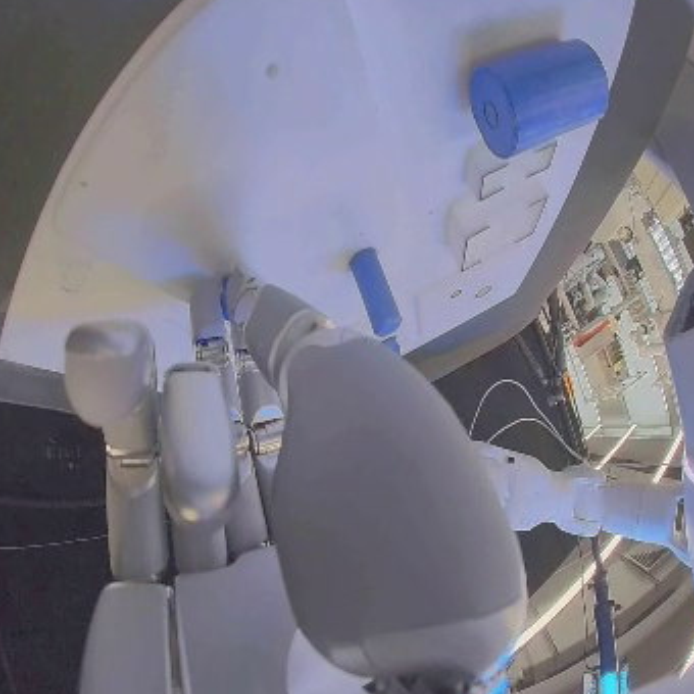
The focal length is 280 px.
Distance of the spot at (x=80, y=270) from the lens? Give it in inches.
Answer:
3.4 inches.
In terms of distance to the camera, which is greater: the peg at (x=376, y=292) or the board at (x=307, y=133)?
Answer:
The peg.
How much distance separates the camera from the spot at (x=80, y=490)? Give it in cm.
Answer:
41.5 centimetres.
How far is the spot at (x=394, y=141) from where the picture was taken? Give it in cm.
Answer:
11.3 centimetres.
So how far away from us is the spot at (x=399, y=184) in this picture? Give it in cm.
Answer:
13.5 centimetres.
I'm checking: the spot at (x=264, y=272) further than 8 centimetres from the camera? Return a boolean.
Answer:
True
